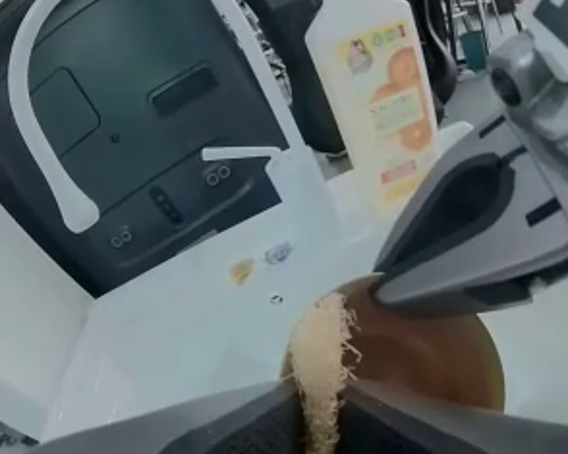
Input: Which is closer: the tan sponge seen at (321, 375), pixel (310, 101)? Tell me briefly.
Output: the tan sponge seen at (321, 375)
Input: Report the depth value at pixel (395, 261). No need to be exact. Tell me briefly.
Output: Roughly 15 centimetres.
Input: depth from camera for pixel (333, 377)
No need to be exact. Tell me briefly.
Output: Roughly 9 centimetres.
